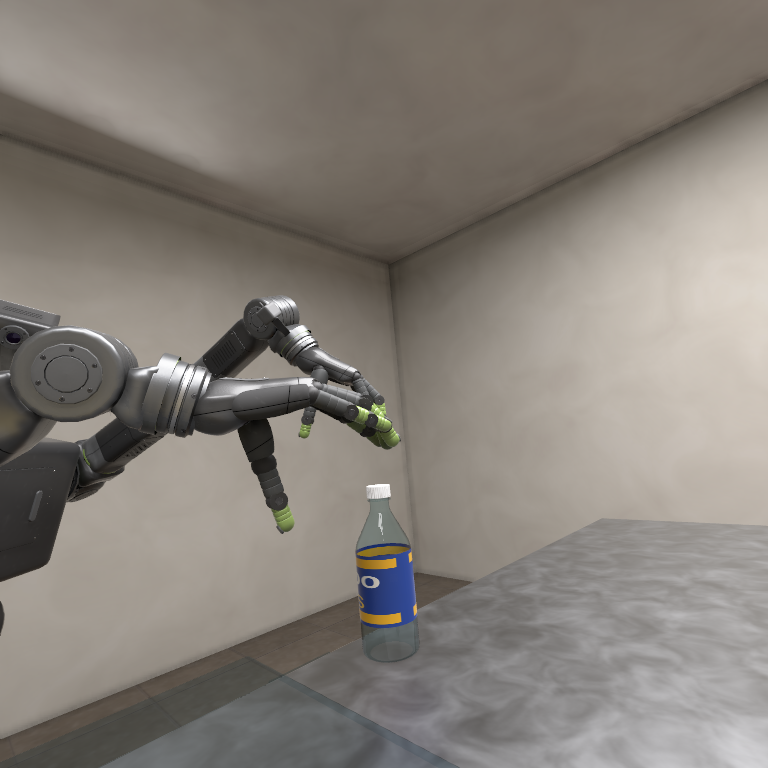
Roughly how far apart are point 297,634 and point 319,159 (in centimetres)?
261.4

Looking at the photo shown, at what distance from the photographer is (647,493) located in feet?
7.764

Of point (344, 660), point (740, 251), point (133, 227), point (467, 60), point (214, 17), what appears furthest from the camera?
point (133, 227)

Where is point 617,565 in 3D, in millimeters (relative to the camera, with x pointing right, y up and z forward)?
(446, -347, 842)

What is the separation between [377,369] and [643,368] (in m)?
1.844

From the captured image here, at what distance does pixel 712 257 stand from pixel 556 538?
5.769 feet

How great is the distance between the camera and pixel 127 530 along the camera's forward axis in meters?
2.115

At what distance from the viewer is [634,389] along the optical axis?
2432 mm

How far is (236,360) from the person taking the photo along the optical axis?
2.493ft

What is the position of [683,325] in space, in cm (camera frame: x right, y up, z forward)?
(155.4, 30.3, 228.4)

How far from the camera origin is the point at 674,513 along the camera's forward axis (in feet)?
7.470

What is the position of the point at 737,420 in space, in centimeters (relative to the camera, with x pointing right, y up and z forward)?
(169.7, -17.5, 211.4)

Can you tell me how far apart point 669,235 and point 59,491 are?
2801 millimetres

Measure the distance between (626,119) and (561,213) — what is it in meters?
0.587

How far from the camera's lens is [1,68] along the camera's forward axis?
1.697 m

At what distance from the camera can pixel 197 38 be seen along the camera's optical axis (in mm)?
1646

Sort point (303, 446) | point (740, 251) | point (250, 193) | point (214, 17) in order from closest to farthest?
point (214, 17), point (740, 251), point (250, 193), point (303, 446)

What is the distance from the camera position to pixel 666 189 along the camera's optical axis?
2365 mm

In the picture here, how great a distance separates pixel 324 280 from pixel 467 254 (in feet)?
3.527

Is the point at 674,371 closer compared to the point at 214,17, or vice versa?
the point at 214,17

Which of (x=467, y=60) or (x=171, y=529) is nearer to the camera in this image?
(x=467, y=60)

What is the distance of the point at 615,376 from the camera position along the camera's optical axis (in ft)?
8.213

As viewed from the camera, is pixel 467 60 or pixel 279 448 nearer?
pixel 467 60
